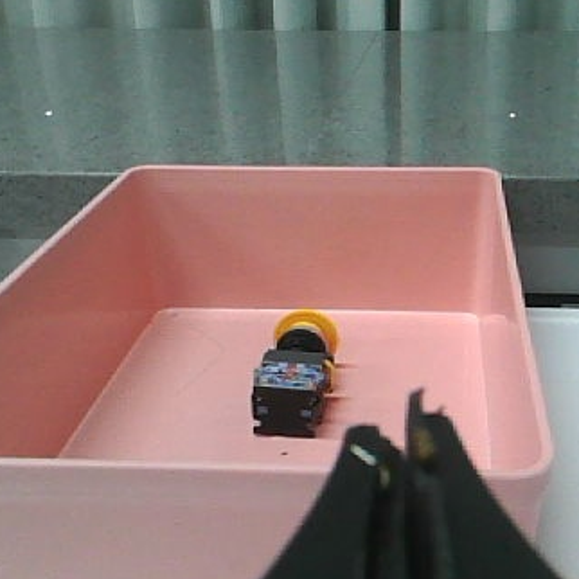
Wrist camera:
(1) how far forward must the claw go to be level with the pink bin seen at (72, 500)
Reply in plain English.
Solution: For the fingertips to be even with the pink bin seen at (72, 500), the arm must advance 14.1cm.
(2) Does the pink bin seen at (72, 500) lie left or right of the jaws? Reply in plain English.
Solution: With respect to the fingers, the pink bin seen at (72, 500) is located on the left.
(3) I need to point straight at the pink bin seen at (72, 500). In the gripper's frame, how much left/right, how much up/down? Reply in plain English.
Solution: The in-plane displacement from the gripper axis to the pink bin seen at (72, 500) amounts to 10.4cm to the left and 10.6cm down.
